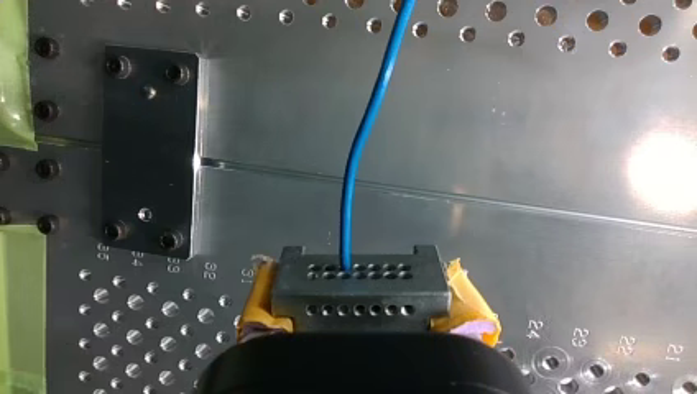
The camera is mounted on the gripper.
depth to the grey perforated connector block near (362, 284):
11.6 cm.
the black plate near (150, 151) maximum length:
9.9 cm.
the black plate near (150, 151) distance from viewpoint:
24.2 cm.
